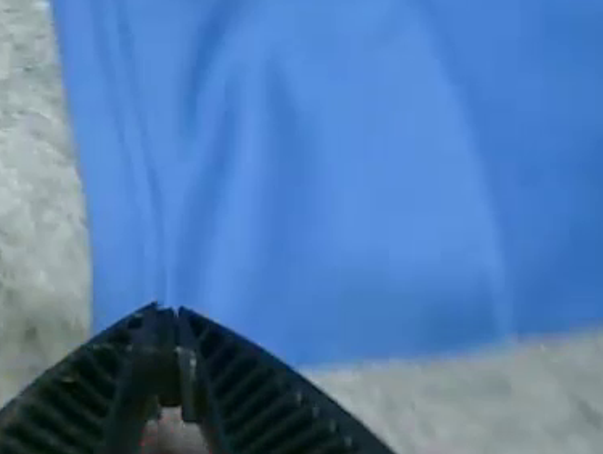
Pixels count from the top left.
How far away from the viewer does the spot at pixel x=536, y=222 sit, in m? 0.192 metres
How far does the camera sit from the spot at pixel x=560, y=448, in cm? 22.8 centimetres
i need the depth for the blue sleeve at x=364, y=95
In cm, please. 17.5 centimetres
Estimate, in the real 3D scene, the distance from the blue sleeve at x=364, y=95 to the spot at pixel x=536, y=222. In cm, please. 5.6 centimetres
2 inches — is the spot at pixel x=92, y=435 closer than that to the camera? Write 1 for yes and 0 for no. 0
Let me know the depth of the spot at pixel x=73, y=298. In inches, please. 7.8 inches
